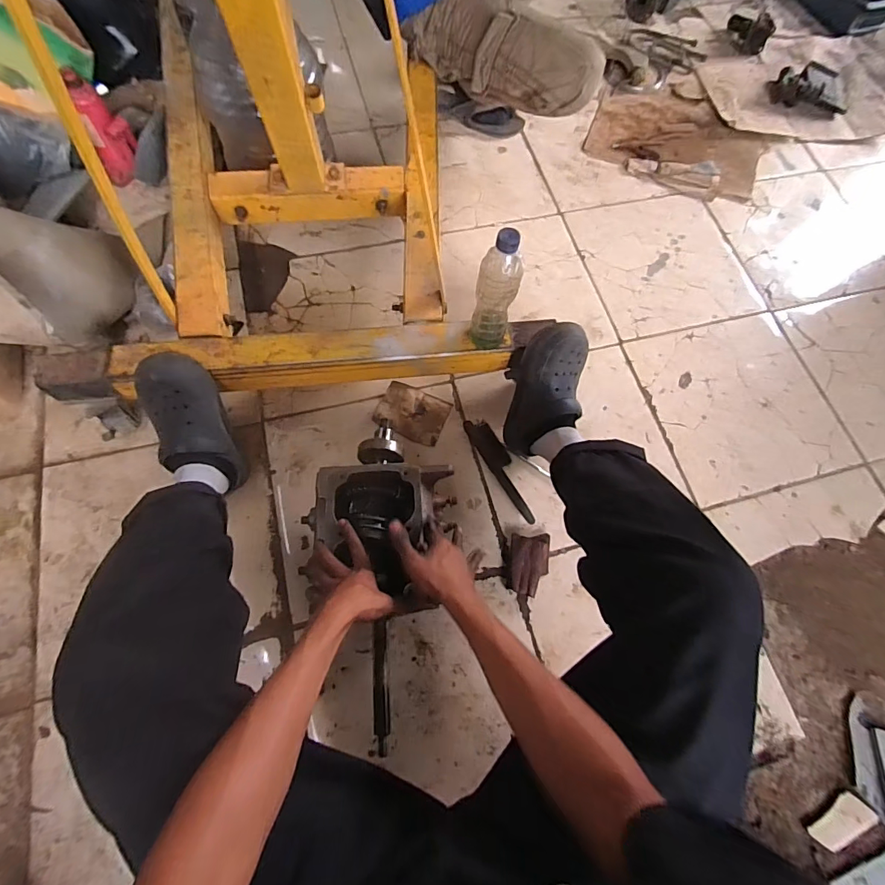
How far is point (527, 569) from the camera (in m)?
0.82
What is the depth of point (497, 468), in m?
0.88
